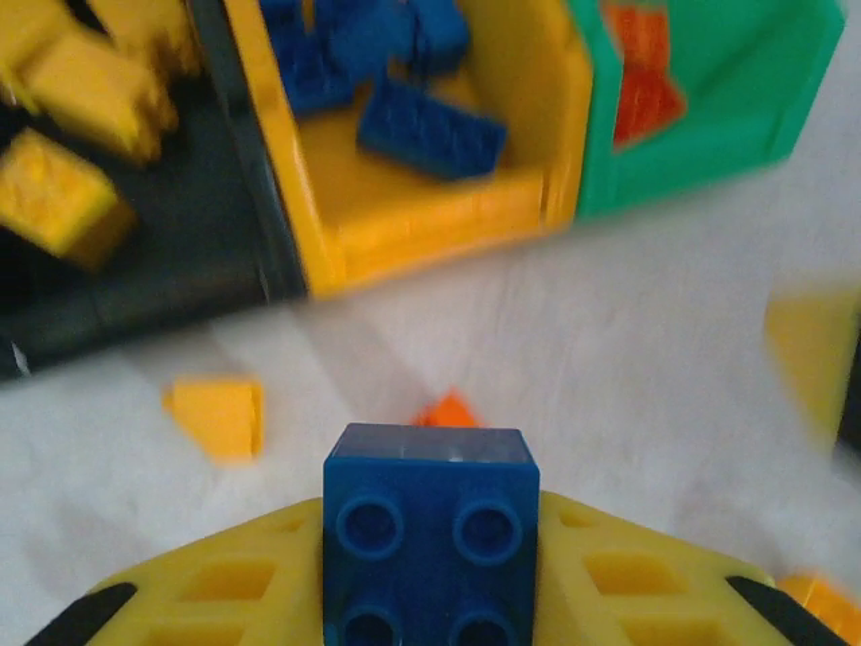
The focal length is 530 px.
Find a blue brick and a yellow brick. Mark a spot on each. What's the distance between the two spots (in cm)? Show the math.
Blue brick: pixel (432, 508), depth ≈ 7.6 cm
Yellow brick: pixel (61, 205), depth ≈ 19.4 cm
Gap across the image ≈ 15.3 cm
Depth gap = 19.4 − 7.6 = 11.8 cm
Total distance = √(gap across the image² + depth gap²) = √(15.3² + 11.8²) = 19.3 cm
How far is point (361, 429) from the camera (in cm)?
9.1
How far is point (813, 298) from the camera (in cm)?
11.4
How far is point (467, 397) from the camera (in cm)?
24.5
